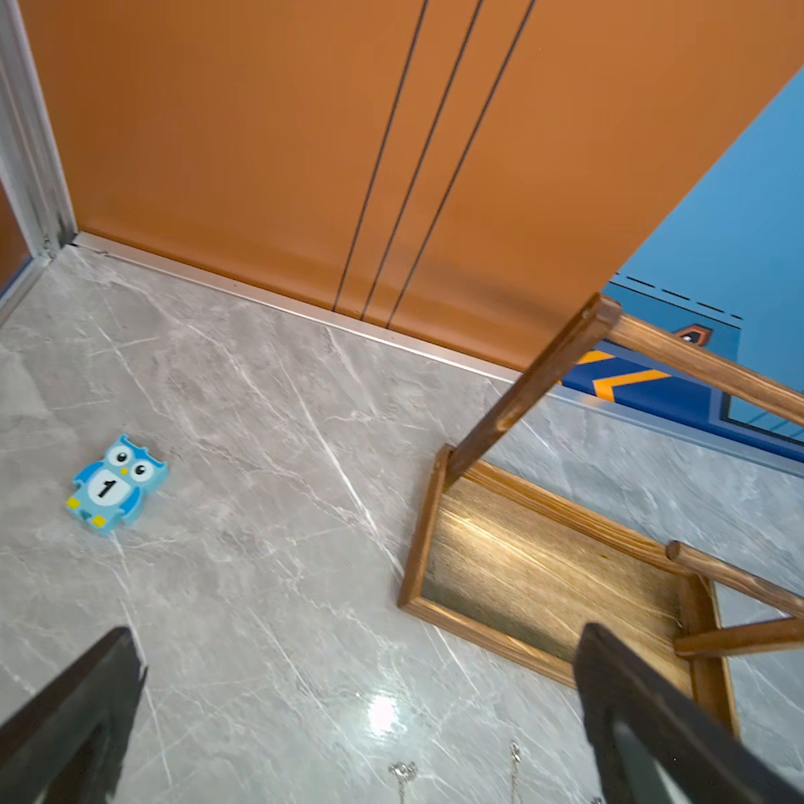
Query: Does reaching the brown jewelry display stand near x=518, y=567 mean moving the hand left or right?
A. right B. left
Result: A
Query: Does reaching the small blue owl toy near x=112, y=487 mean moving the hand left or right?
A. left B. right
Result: A
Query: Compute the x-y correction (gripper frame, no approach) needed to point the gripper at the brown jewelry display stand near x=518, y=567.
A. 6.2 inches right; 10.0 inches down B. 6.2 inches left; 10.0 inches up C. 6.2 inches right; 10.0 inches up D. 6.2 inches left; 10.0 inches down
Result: A
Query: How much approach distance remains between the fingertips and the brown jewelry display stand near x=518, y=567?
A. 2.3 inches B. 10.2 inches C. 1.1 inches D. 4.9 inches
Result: B
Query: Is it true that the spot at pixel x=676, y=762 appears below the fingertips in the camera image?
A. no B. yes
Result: B
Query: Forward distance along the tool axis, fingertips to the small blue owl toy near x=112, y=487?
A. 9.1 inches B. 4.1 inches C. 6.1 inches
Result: A
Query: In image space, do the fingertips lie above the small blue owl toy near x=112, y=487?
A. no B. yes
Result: A
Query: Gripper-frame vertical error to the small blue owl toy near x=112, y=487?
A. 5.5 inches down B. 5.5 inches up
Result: A
